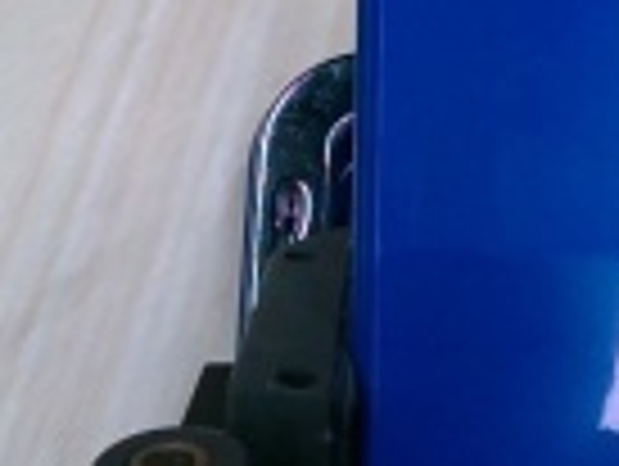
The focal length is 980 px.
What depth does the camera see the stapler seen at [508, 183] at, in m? 0.076
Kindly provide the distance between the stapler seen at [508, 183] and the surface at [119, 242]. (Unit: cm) 7.6
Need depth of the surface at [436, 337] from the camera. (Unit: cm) 7.5
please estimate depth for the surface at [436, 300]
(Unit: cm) 7.5
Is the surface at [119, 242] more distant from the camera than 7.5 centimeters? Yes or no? yes
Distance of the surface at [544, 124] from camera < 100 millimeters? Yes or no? yes
